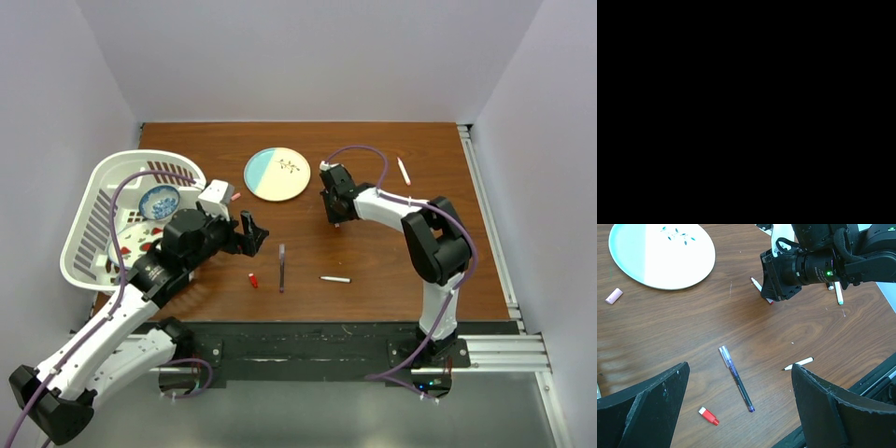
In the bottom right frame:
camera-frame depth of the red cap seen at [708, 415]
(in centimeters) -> Approx. 31.6 centimeters
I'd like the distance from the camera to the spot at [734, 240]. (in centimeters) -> Approx. 47.6 centimeters
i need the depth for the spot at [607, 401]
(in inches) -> Approx. 2.8 inches
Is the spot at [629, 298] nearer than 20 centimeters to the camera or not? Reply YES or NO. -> NO
